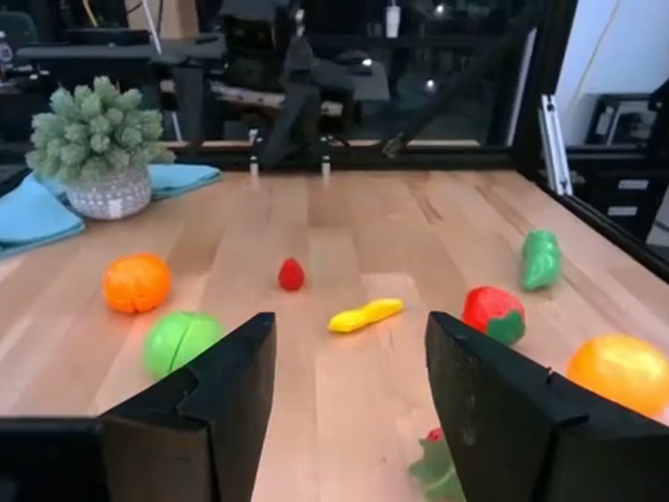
viewer distance to the spot at x=285, y=375 - 300 mm
the spot at x=604, y=81 to the spot at x=344, y=432 dist - 3114 mm
sensor-to-spot at x=604, y=81 distance - 2712 mm
distance between the spot at x=99, y=221 and the spot at x=285, y=375 - 340 mm
distance between the spot at x=464, y=474 and the spot at x=417, y=296 - 307 mm
